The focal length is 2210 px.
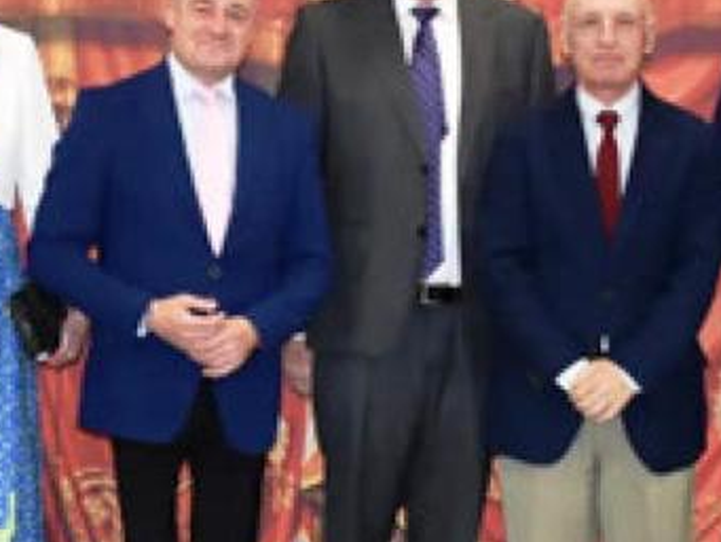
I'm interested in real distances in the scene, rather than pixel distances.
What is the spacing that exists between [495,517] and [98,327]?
3.90 ft

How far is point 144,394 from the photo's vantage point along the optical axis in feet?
13.7

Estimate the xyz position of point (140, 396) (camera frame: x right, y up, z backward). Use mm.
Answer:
(-416, -239, -4174)

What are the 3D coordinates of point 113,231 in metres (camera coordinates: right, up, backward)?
(-0.48, 0.08, -4.25)

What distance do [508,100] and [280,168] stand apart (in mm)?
519

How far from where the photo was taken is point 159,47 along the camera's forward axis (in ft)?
16.6

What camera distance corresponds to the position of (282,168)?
13.9 ft

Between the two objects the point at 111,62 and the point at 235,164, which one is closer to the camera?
the point at 235,164

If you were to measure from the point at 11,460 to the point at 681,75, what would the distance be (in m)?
1.70

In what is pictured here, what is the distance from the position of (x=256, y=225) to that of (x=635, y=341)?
0.74m

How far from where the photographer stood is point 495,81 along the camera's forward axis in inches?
176

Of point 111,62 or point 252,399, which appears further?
point 111,62

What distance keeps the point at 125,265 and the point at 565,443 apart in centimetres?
90

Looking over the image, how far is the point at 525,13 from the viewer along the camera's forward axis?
4527 millimetres

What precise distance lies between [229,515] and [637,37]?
1.19m

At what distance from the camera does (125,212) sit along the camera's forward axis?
4234mm

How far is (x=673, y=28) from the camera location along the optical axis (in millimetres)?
4900

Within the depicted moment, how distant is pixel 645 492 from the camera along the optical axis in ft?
13.8

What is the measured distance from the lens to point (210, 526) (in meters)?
4.29

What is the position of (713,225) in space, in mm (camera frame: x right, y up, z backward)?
(654, 84, -4216)
